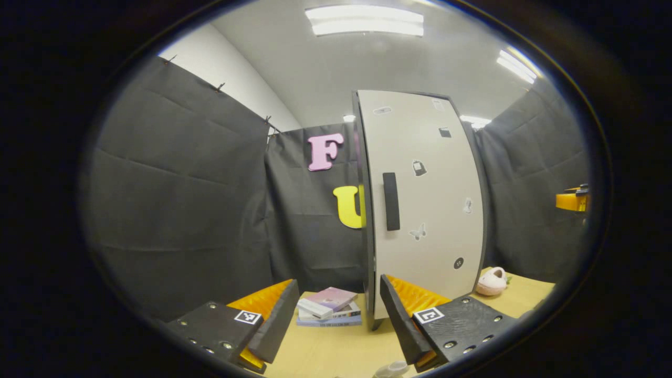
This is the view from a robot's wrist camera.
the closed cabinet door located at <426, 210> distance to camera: 42.4 centimetres
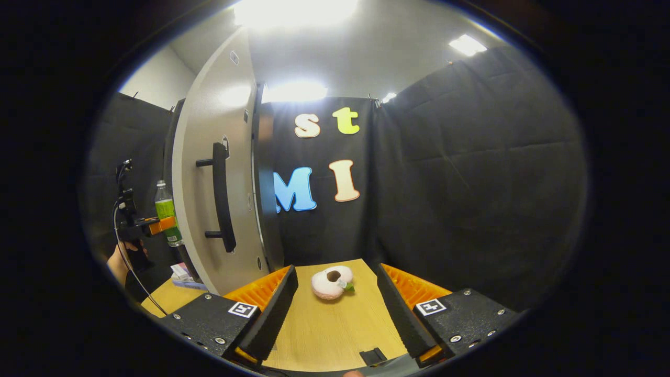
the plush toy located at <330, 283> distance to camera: 56.2 centimetres
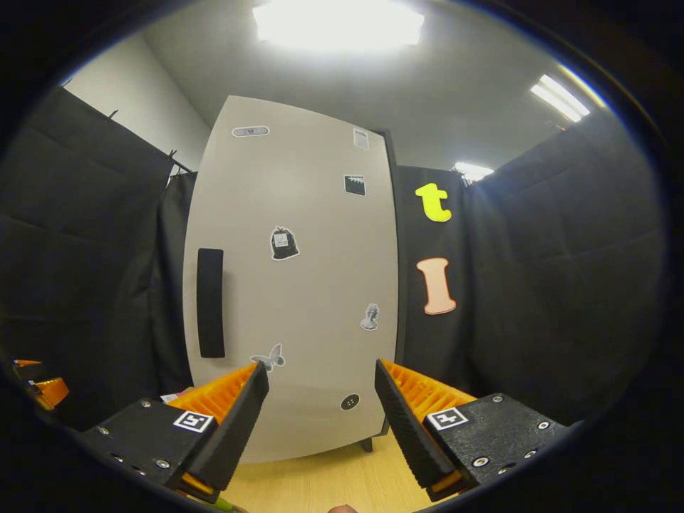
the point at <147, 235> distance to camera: 74.1 centimetres
